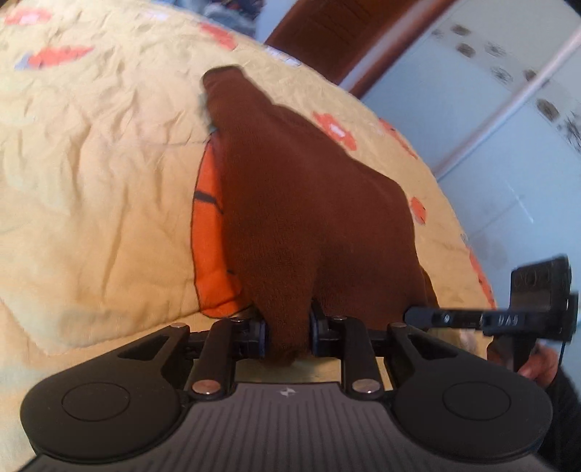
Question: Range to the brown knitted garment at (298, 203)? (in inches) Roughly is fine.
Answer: 6 inches.

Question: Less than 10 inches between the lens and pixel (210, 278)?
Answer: Yep.

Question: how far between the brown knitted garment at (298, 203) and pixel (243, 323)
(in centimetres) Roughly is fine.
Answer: 8 centimetres.

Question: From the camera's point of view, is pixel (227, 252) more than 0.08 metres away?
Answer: Yep.

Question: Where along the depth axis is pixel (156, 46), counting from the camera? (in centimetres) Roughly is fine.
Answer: 26 centimetres.

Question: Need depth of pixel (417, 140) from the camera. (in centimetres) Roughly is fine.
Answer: 108 centimetres.

